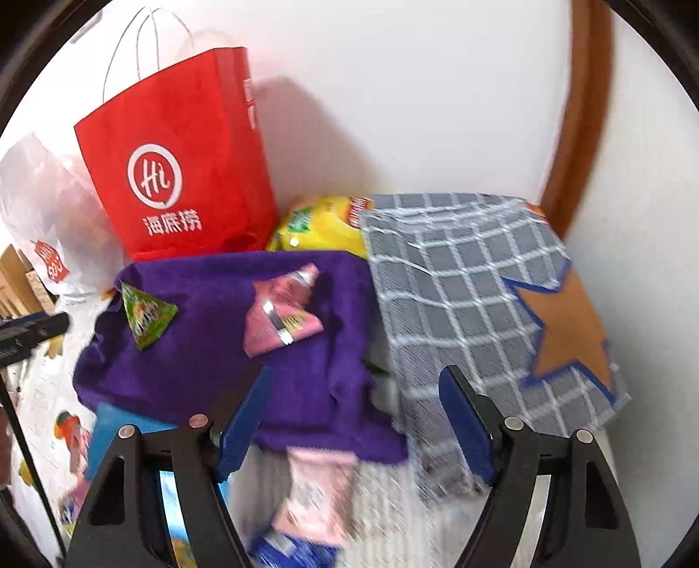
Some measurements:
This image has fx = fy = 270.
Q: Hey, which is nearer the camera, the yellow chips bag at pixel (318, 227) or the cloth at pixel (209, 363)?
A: The cloth
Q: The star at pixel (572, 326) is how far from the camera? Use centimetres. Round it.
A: 23 centimetres
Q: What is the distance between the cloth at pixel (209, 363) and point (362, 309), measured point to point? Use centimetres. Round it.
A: 17 centimetres
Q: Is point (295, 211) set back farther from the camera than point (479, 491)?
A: Yep
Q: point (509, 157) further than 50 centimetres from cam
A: Nope
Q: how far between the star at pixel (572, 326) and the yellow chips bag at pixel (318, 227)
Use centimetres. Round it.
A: 32 centimetres
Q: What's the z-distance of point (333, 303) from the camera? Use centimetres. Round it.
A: 27 centimetres
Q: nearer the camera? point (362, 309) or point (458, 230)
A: Point (362, 309)
